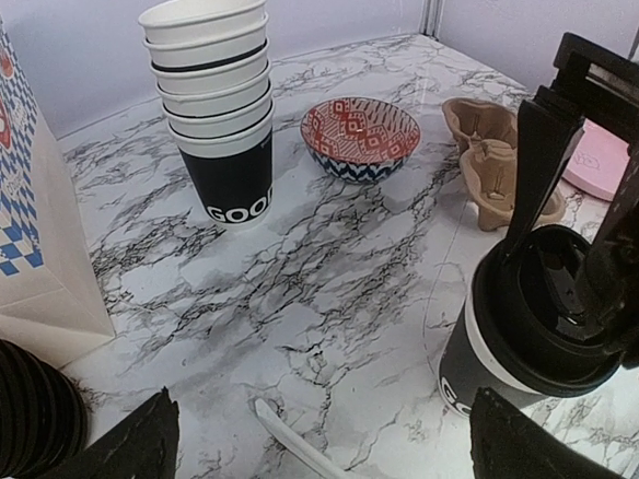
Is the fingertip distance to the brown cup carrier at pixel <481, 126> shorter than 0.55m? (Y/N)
Y

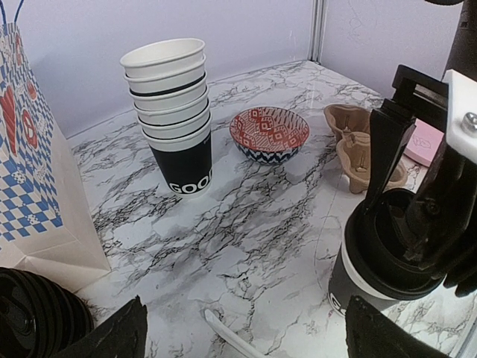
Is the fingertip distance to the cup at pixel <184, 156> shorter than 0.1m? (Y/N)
N

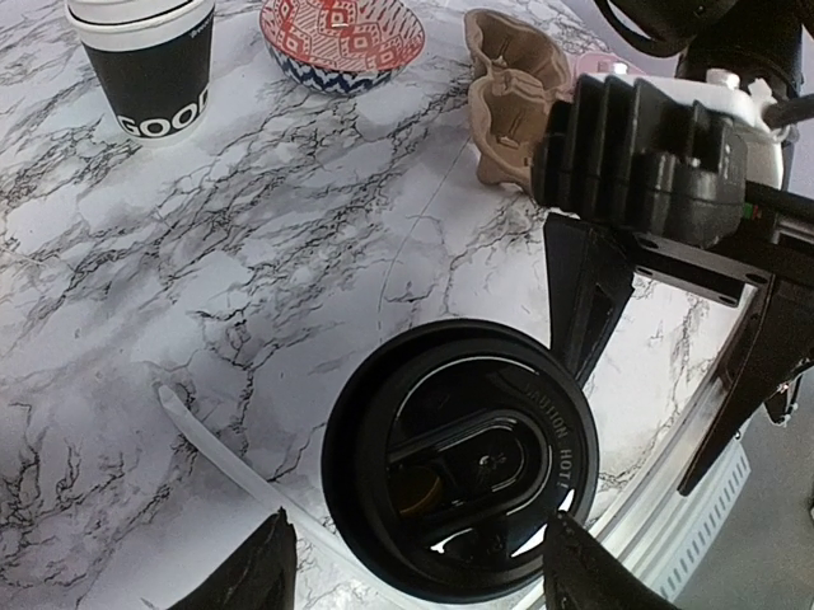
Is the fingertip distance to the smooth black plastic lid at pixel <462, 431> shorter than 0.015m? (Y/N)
N

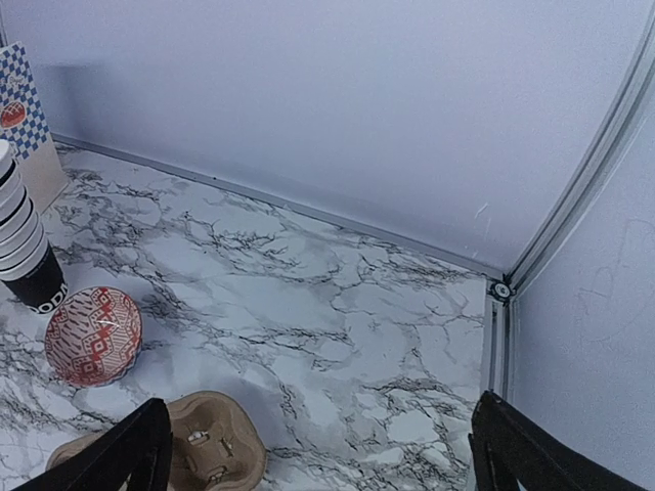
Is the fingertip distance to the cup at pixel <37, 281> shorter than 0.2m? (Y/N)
N

